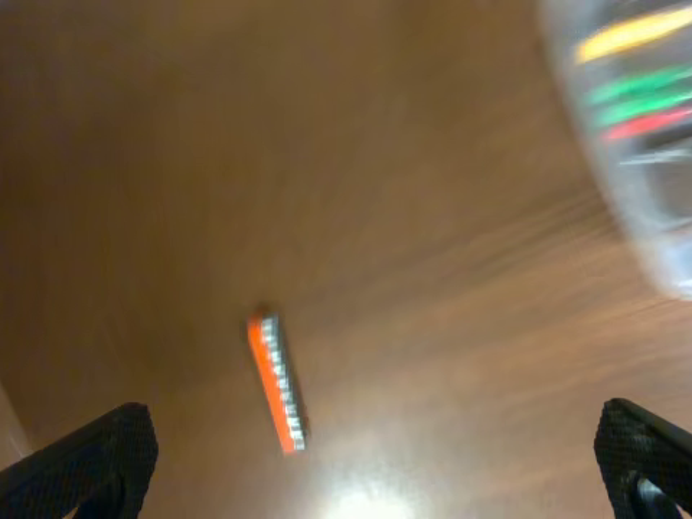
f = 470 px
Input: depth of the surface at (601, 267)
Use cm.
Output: roughly 33.1 cm
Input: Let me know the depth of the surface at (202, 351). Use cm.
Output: roughly 46.3 cm
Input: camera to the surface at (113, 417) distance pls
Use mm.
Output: roughly 86 mm
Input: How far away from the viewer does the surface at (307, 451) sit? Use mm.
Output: roughly 440 mm
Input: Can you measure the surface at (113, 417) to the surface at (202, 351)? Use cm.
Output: roughly 39.4 cm
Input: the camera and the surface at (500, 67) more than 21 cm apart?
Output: yes
